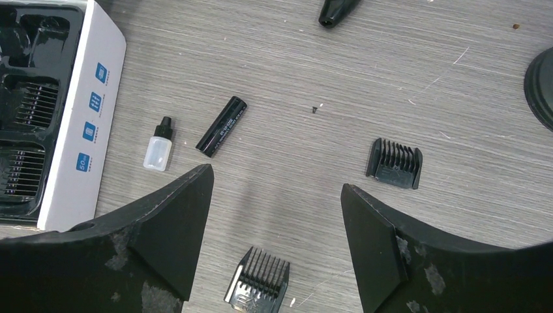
<question>Checking alignment with the tiny bottle at 160,143: does the arm go left or right?</question>
<answer>left</answer>
<question>Checking alignment with the glossy black plastic tray at 41,27: does the arm go left or right?</question>
<answer>left</answer>
<question>Checking alignment with the small black comb guard at 394,165: does the arm go left or right?</question>
<answer>right</answer>
